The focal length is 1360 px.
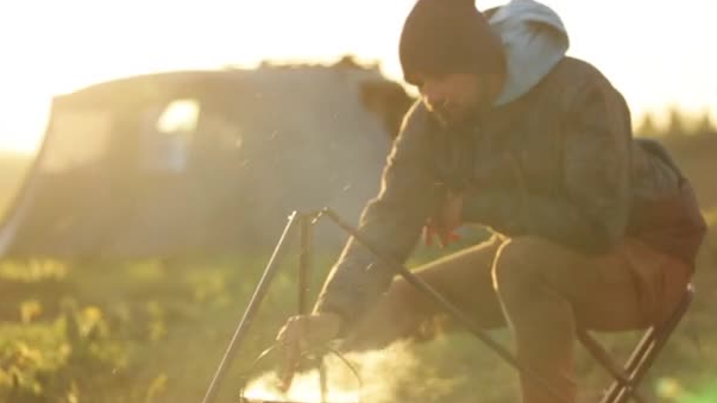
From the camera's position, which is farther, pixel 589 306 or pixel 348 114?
pixel 348 114

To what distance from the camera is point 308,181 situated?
11.0m

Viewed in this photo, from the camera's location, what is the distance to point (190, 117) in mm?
11858

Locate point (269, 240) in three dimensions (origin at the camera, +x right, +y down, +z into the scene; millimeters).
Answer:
(-731, 322, 11180)

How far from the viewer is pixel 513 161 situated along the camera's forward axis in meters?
3.61

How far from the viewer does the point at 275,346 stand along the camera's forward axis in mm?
3047

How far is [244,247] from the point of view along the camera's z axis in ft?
36.8

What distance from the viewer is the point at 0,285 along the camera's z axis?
932 centimetres

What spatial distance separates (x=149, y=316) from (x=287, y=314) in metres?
0.79

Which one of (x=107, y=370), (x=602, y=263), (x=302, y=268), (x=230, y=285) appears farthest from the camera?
(x=230, y=285)

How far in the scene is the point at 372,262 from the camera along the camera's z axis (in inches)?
143

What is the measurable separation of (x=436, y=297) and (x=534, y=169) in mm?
733

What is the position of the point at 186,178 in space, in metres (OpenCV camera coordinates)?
(-1.46, -0.19, 11.55)

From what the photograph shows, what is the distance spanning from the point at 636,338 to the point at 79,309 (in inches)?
127

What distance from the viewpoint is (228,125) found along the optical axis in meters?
11.3

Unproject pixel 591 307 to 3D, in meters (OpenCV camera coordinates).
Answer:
(0.62, 0.28, 3.64)

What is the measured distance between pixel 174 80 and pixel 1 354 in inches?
246

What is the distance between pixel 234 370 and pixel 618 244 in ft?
7.07

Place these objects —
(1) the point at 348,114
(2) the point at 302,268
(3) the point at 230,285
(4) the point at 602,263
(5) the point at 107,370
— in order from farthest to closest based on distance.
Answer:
(1) the point at 348,114 → (3) the point at 230,285 → (5) the point at 107,370 → (4) the point at 602,263 → (2) the point at 302,268

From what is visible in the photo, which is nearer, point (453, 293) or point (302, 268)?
point (302, 268)

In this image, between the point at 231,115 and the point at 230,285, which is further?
the point at 231,115

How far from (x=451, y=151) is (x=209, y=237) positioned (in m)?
7.82

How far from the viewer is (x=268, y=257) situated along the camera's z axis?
10.3 m
